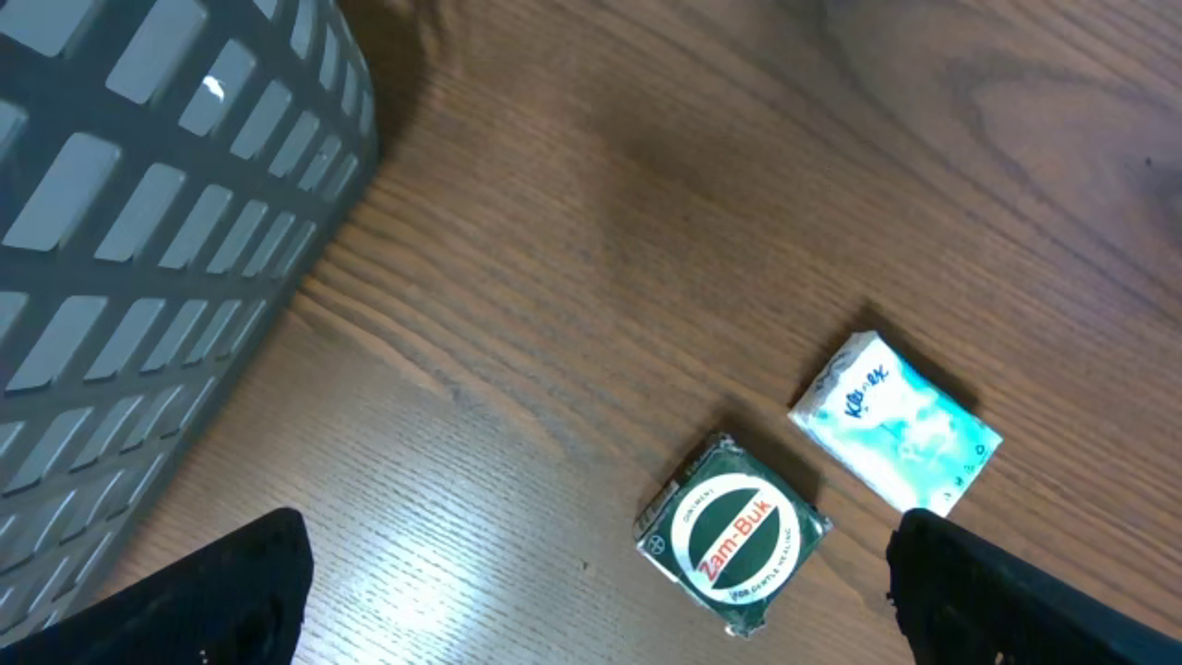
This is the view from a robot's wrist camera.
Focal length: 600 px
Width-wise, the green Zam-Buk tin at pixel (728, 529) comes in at 64 mm.
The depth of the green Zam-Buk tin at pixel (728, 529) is 260 mm.
